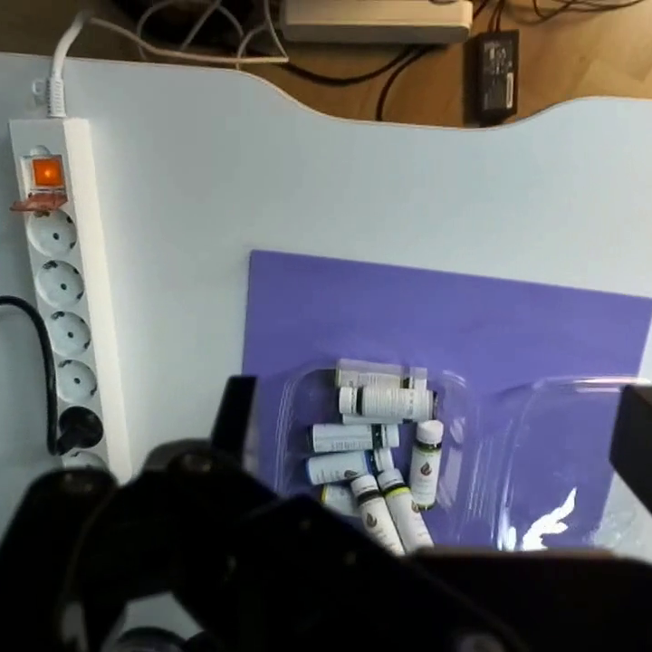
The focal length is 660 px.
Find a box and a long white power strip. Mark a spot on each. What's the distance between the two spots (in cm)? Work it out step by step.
Box: at (472, 443), depth ≈ 57.6 cm
Long white power strip: at (62, 299), depth ≈ 54.5 cm
Gap in the image plane ≈ 36.4 cm
Depth gap = 57.6 − 54.5 = 3.1 cm
Distance = √(gap in the image plane² + depth gap²) = √(36.4² + 3.1²) = 36.5 cm
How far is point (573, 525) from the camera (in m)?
0.590
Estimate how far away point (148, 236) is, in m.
0.552
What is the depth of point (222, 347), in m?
0.575
